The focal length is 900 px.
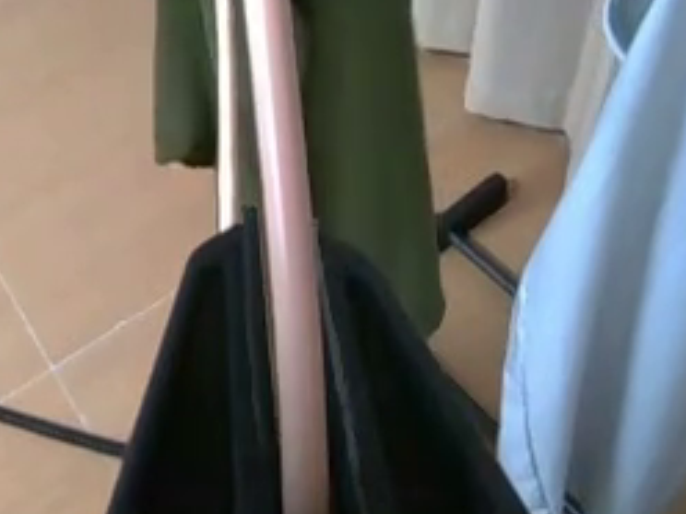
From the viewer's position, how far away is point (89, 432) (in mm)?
1192

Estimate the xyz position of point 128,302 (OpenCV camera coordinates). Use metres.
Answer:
(-0.315, 0.067, 1.291)

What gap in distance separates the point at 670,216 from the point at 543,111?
2.993 feet

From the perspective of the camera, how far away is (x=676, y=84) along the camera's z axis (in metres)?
0.35

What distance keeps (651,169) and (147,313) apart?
0.98 meters

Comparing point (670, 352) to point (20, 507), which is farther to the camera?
point (20, 507)

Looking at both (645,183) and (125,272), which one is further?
(125,272)

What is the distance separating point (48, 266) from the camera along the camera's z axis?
4.384 feet

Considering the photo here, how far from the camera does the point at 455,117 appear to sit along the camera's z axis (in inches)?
53.61

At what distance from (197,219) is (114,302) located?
0.18 metres

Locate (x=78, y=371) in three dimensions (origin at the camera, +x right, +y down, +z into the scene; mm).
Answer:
(-377, 163, 1243)

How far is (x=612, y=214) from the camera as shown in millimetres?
413

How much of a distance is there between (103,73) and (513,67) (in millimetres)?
689

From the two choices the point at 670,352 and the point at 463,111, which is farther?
the point at 463,111

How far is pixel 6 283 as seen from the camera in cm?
133.0

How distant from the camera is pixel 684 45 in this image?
13.22 inches

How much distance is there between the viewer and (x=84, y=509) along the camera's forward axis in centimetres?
113.9

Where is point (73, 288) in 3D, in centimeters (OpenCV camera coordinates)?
(-40.6, 4.7, 131.2)

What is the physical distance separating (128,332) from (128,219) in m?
0.19

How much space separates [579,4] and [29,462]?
0.91m

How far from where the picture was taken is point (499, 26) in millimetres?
1172
